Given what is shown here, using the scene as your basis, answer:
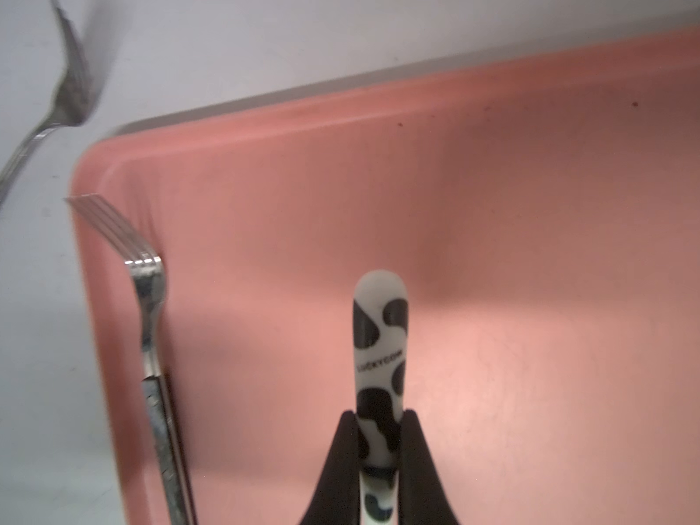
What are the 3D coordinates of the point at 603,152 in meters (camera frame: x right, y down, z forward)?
(0.108, -0.044, 0.114)

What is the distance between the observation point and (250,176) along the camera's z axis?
0.162 metres

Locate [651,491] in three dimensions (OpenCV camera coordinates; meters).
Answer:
(0.139, 0.099, 0.124)

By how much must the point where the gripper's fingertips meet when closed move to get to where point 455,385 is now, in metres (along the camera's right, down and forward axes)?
(0.044, 0.008, 0.049)

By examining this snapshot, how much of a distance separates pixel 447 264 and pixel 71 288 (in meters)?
0.242

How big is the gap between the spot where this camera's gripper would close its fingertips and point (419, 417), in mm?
67

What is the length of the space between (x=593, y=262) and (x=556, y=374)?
2.00 inches

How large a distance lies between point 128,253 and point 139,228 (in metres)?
0.015

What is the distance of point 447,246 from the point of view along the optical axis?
0.137 m

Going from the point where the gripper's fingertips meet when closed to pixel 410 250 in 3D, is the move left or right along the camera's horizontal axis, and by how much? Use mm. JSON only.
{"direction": "right", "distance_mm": 21}

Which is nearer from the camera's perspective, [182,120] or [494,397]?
[494,397]

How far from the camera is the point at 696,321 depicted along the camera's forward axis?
111 millimetres

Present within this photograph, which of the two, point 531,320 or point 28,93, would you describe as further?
point 28,93

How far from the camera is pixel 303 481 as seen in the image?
17.5cm

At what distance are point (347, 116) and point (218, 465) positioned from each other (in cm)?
20.5

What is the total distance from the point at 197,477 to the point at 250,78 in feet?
0.735

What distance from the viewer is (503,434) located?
14.0 cm

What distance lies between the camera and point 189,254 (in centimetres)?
17.8

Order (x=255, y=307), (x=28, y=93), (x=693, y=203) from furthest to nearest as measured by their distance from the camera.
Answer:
1. (x=28, y=93)
2. (x=255, y=307)
3. (x=693, y=203)

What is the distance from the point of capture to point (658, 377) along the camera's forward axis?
118 mm

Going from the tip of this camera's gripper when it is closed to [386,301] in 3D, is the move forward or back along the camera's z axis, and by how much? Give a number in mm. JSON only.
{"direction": "back", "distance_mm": 18}

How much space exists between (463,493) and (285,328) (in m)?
0.124

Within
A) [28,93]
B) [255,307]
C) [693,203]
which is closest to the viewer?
[693,203]

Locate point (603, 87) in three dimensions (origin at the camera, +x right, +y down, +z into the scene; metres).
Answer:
(0.105, -0.068, 0.112)

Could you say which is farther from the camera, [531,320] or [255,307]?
[255,307]

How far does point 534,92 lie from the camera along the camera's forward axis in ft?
0.391

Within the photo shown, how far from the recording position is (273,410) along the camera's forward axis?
0.574 feet
